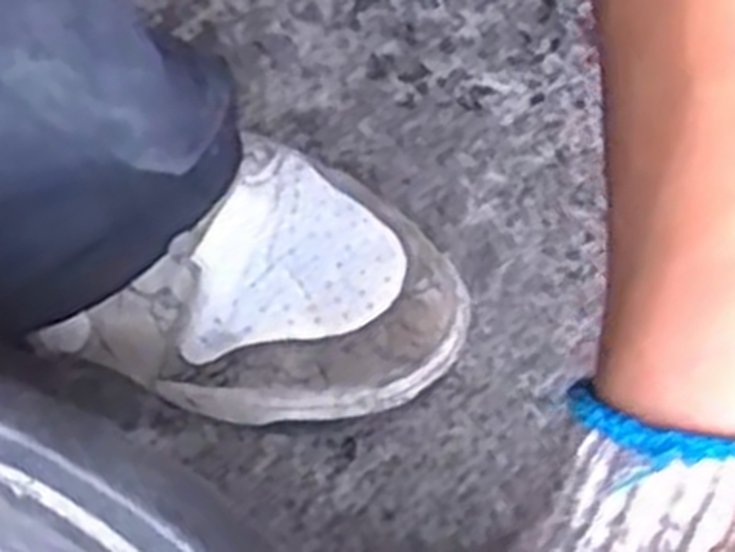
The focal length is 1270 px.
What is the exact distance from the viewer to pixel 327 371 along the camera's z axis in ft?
1.41

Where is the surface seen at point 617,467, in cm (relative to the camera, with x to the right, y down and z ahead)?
(3.8, 2.9, 19.3)

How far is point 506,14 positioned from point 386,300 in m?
0.21

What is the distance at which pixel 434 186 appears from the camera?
1.713ft

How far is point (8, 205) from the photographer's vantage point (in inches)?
15.20

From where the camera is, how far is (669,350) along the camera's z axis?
195 millimetres

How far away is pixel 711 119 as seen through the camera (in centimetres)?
20.2

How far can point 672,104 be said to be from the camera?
0.21 metres

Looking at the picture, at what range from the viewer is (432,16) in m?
0.58

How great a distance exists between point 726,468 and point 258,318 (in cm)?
26.0

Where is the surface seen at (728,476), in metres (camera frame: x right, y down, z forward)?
(0.054, 0.030, 0.186)

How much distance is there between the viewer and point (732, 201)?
0.20 metres

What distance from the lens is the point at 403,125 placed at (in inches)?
21.41

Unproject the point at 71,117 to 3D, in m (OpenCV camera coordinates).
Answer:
(-0.068, -0.039, 0.322)

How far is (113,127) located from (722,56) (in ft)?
0.59
